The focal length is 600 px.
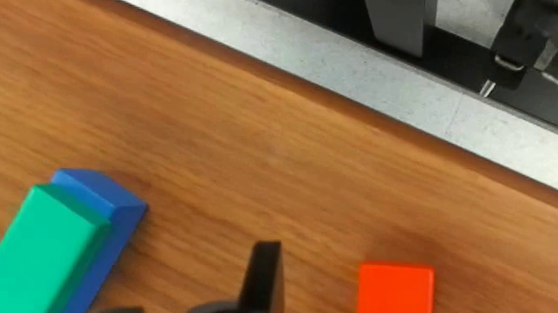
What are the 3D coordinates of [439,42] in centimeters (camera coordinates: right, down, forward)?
(26.9, -19.2, 99.0)

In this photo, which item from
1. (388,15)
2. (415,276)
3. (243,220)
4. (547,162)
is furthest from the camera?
(547,162)

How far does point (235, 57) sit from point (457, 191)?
0.113 metres

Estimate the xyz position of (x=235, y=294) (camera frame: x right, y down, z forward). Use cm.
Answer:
(-1.8, 6.0, 25.9)

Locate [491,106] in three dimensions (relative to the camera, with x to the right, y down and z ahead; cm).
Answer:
(37.0, -8.8, 101.0)

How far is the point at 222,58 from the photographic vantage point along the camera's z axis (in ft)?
0.877

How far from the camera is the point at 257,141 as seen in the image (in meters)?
0.261

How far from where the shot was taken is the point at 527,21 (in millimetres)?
254

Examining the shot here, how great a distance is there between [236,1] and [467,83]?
17.50 inches

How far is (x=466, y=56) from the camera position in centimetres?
98.0

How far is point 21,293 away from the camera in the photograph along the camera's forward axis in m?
0.234

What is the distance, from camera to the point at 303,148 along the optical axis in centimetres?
25.6

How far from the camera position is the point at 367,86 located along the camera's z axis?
3.480 feet

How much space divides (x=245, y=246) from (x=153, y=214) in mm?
44

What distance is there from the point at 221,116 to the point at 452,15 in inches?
32.91

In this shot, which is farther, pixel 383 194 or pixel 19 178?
pixel 19 178

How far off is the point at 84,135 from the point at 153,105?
3.5 cm

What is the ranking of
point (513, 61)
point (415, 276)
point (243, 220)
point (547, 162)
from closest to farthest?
point (415, 276) → point (243, 220) → point (513, 61) → point (547, 162)

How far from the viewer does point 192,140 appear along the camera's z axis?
267 mm

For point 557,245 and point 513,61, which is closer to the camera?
point 557,245

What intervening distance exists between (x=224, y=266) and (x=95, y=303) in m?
0.062

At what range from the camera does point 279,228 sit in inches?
10.09

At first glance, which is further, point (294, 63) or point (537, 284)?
point (294, 63)
